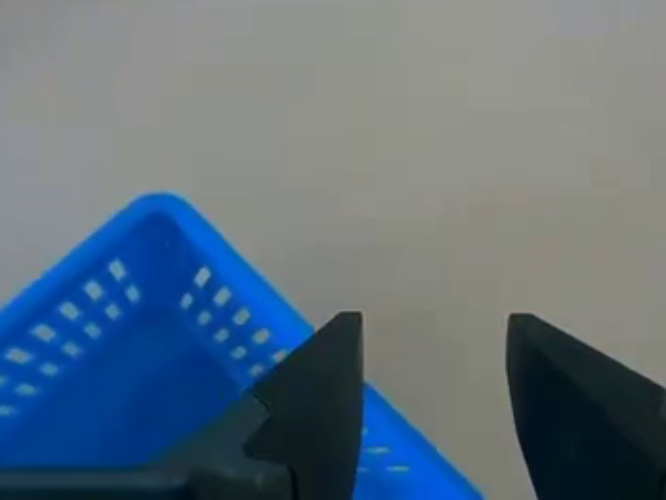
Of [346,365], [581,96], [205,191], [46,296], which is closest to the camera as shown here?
[346,365]

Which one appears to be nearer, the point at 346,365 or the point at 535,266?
the point at 346,365

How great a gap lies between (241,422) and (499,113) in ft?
0.647

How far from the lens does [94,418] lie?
0.599 feet

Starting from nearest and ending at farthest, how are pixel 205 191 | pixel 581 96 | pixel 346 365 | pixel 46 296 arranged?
1. pixel 346 365
2. pixel 46 296
3. pixel 205 191
4. pixel 581 96

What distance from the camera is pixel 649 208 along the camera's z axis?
0.805 ft

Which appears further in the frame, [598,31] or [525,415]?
[598,31]

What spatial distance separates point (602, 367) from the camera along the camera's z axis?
80 millimetres

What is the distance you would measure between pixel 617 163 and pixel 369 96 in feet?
0.355

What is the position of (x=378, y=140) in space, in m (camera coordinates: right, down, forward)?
(0.017, -0.040, 0.222)

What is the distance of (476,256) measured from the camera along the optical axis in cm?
22.3

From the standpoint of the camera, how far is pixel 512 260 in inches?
8.90

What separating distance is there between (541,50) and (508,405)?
0.143m

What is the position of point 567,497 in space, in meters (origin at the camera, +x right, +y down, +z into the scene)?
(0.031, 0.032, 0.079)

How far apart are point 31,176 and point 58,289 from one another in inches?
2.32

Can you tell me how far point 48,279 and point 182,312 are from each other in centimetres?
4.9

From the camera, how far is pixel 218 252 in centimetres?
15.3

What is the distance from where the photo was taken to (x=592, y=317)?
23.0 centimetres

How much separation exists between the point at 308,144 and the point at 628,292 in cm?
13.8

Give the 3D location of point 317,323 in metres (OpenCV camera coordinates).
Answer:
(-0.005, 0.024, 0.205)

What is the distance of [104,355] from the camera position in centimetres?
18.6

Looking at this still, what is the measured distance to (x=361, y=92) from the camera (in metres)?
0.224

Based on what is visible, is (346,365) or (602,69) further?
(602,69)
